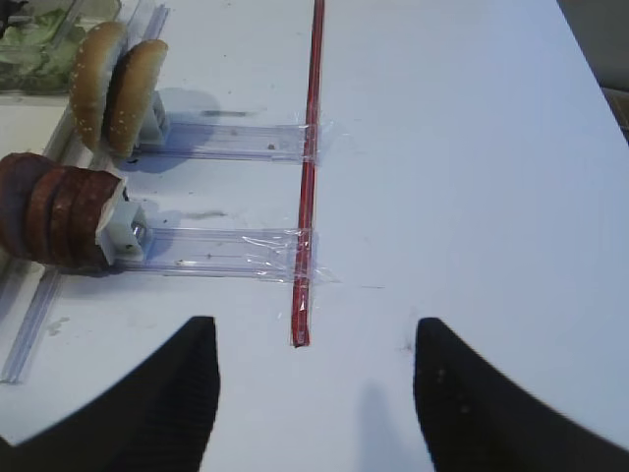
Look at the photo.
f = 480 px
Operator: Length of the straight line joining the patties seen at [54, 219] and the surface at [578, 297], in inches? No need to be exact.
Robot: 13
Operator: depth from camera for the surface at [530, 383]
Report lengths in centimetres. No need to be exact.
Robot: 29
